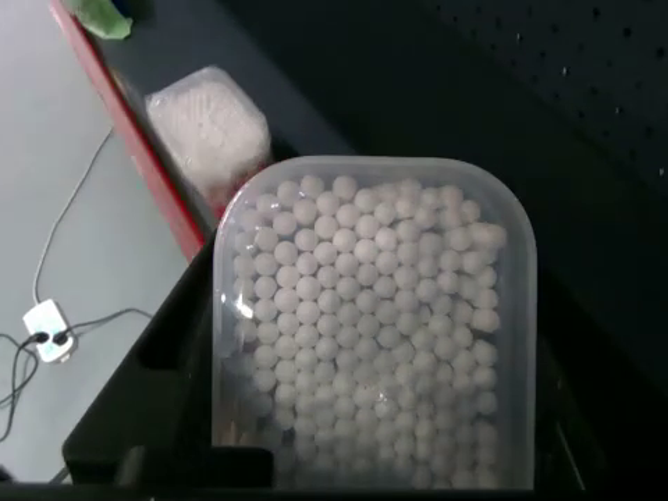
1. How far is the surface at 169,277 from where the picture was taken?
About 1320 millimetres.
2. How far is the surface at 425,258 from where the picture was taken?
About 96 millimetres.
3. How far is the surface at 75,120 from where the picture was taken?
About 1592 millimetres.
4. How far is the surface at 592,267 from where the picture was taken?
About 342 millimetres.
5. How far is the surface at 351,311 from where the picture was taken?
About 95 millimetres.
